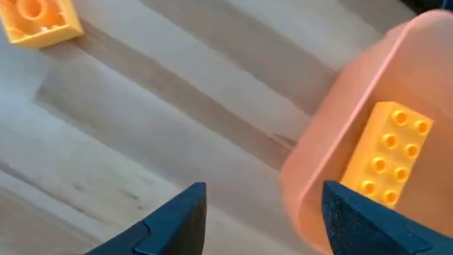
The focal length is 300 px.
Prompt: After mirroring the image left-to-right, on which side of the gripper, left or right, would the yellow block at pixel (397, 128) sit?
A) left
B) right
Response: A

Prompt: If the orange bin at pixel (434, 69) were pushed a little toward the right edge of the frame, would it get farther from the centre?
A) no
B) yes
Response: B

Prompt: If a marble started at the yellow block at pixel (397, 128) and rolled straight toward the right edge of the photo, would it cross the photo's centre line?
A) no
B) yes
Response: A

